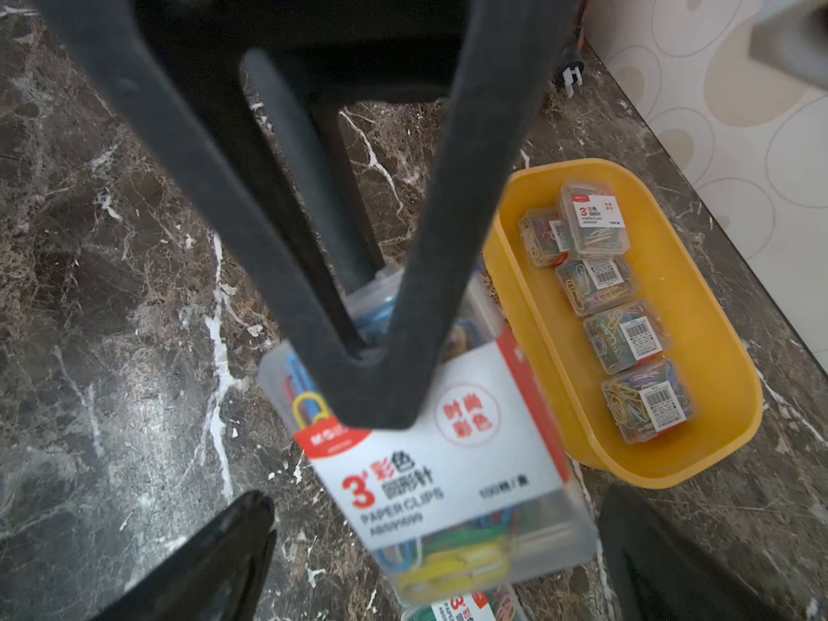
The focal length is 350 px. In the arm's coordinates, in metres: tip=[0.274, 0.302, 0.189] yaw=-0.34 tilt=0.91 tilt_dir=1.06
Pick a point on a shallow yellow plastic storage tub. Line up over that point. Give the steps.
Shallow yellow plastic storage tub: pixel (706, 350)
Going straight down, the gripper lands at: (439, 506)
Error right in the image ≈ 0.259 m
Error up in the image ≈ 0.101 m
Image right, in the arm's axes = (cos(yaw), sin(yaw)) = (cos(-0.34), sin(-0.34)) = (0.943, -0.333)
Image up, in the arm's axes = (-sin(yaw), cos(yaw)) = (0.333, 0.943)
Move = error right * image right + error up * image up = 0.259 * (0.943, -0.333) + 0.101 * (0.333, 0.943) = (0.278, 0.009) m
New position = tip + move = (0.274, 0.302) + (0.278, 0.009) = (0.552, 0.311) m
Distance to move = sqrt(0.278^2 + 0.009^2) = 0.278 m
Lined up before moving (within 0.02 m)? 0.278 >= 0.02, so no
